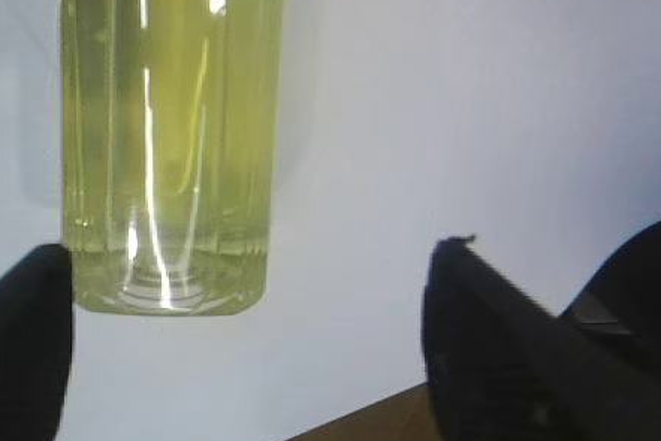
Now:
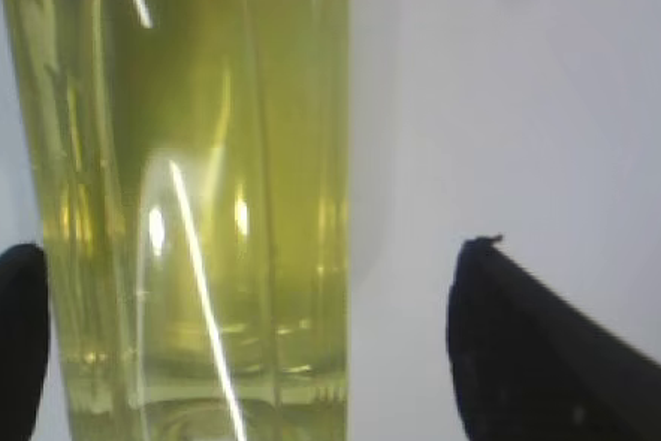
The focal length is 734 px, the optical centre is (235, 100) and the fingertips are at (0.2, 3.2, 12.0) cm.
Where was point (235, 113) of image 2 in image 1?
[206, 33]
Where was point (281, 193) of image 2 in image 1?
[233, 100]
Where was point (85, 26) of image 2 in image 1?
out of view
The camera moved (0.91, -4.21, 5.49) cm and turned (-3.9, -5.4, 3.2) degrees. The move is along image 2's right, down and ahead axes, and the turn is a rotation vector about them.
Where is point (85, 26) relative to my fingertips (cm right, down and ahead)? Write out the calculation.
In image 1: out of view, so can't triangulate
Estimated depth ≈ 16.1 cm
Right of the camera = (x - centre x) * depth / focal length = (85 - 235) * 16.1 / 734 = -3.3 cm
Down from the camera = (y - centre y) * depth / focal length = (26 - 100) * 16.1 / 734 = -1.6 cm
From the fingertips = (right, down, depth) - fingertips = (-3.3, -1.6, 16.1) - (0.2, 3.2, 12.0) = (-3.5, -4.8, 4.1) cm
Would the fingertips close on that exact spot? no
